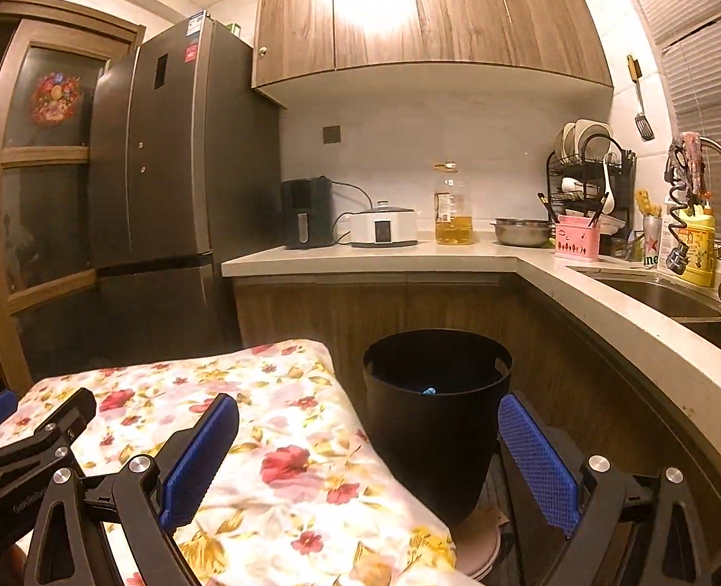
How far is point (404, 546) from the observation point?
0.221m

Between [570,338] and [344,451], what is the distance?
479mm

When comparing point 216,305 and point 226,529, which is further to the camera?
point 216,305

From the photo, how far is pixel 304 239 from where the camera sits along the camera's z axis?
49.87 inches

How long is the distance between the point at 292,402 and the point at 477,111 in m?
1.473

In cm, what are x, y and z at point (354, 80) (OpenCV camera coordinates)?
(-3.2, -90.5, 113.0)

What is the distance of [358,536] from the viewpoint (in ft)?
0.776

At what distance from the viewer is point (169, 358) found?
106.3 centimetres

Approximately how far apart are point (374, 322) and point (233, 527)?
809 millimetres

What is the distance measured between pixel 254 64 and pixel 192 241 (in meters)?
0.834

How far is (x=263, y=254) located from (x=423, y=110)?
39.29 inches

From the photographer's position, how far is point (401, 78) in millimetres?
1121

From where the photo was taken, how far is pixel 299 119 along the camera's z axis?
1431 millimetres

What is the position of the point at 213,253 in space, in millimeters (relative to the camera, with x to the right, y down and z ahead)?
(-509, -140, 1016)

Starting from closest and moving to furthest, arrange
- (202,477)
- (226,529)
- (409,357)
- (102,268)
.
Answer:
1. (202,477)
2. (226,529)
3. (409,357)
4. (102,268)

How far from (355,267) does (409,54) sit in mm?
860

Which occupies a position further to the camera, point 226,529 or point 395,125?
point 395,125

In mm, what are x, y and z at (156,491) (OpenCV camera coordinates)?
(-55, 52, 59)

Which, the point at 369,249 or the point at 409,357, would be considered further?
the point at 369,249

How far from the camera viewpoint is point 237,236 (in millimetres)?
1158

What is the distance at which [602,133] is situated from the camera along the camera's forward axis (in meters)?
0.834

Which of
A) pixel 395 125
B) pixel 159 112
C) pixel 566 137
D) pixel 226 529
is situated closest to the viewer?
pixel 226 529

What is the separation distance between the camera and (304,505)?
27.4 cm
